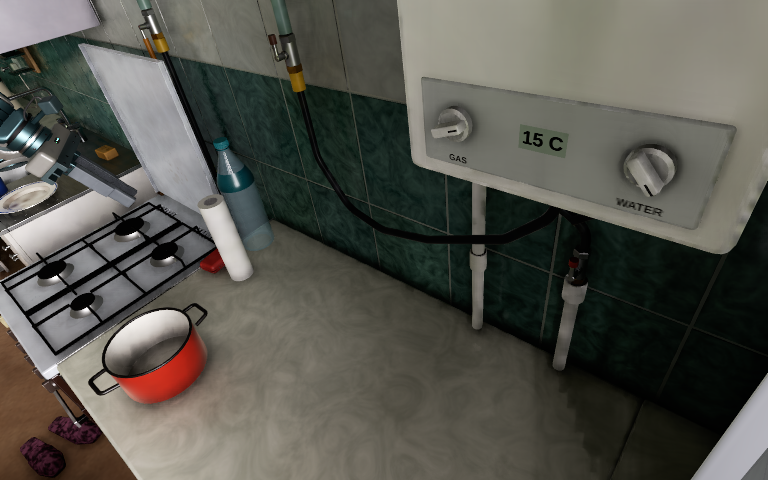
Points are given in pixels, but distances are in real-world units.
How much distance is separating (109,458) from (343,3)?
1.884 m

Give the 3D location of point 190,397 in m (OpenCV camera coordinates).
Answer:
(-0.387, 0.315, 0.894)

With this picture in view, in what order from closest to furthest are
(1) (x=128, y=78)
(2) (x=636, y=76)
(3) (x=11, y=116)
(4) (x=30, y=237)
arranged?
(2) (x=636, y=76) < (3) (x=11, y=116) < (1) (x=128, y=78) < (4) (x=30, y=237)

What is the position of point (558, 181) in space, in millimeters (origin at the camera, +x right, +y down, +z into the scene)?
(163, -55, 418)

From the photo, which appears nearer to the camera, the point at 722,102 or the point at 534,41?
the point at 722,102

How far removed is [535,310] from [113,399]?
864 mm

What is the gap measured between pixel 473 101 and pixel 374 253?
708 millimetres

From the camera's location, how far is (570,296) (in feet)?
2.283

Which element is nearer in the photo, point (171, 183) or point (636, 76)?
point (636, 76)

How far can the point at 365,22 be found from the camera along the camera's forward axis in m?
0.729

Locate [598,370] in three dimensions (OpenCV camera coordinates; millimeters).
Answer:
(398, 242, 829)

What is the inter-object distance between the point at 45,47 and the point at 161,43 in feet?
3.972

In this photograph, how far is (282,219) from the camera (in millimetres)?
1337

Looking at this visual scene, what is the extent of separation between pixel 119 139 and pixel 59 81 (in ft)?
1.479

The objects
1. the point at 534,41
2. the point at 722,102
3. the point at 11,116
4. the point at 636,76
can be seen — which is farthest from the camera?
the point at 11,116

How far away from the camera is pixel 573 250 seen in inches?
28.13

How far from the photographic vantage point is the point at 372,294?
1054 mm

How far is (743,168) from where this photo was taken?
1.044ft

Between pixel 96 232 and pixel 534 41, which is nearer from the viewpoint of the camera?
pixel 534 41

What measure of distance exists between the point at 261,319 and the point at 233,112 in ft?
1.794

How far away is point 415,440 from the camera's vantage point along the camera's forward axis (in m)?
0.771

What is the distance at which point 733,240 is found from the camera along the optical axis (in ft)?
1.160

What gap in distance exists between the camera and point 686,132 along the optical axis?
0.327 meters
